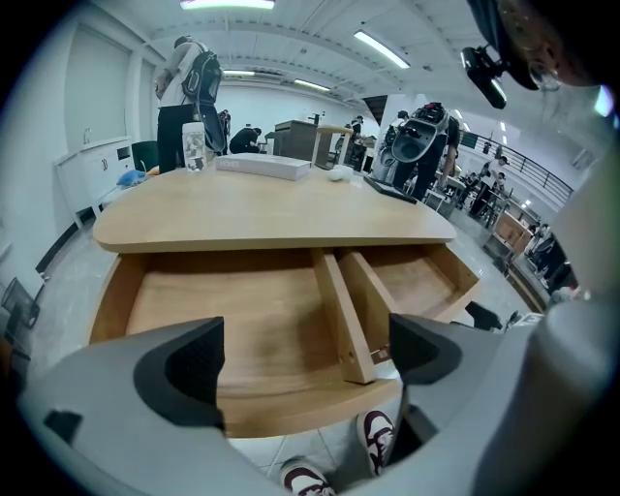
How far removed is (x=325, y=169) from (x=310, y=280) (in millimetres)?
898

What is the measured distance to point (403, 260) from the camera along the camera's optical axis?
1.142 feet

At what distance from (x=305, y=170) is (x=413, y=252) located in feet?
1.339

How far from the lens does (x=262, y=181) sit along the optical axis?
1.049 feet

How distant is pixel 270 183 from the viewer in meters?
0.315

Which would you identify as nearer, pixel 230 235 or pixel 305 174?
pixel 230 235

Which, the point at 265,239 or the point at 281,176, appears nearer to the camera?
the point at 265,239

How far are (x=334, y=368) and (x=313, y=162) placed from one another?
1.199 metres

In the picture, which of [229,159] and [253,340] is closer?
[253,340]

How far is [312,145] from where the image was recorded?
4.361ft

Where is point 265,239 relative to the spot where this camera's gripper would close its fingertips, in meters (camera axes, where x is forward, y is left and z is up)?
(0.046, 0.055, 0.062)

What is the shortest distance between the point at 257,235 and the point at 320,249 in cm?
10.5

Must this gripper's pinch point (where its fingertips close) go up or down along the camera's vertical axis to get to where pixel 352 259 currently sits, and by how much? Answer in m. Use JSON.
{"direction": "up", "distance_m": 0.036}

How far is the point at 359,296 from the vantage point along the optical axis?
201 mm

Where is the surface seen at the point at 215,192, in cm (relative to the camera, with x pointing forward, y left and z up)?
(24.0, 17.7, 10.4)

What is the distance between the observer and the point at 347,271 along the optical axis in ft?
0.744

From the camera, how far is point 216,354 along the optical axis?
8.5 centimetres

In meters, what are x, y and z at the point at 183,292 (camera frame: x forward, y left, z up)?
(0.185, 0.199, -0.071)

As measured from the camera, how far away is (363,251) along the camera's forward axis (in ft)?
1.114

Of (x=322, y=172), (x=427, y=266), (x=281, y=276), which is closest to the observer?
(x=281, y=276)

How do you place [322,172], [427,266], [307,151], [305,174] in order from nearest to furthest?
1. [427,266]
2. [305,174]
3. [322,172]
4. [307,151]

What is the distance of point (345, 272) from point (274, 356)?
0.158 m

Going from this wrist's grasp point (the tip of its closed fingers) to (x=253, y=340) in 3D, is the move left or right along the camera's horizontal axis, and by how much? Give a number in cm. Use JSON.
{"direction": "left", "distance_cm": 8.1}

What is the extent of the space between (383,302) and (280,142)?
1.917m

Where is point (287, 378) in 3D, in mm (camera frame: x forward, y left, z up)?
(142, 27, -159)

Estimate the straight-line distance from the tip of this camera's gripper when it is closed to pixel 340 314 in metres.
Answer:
0.065

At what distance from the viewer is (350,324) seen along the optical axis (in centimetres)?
14.7
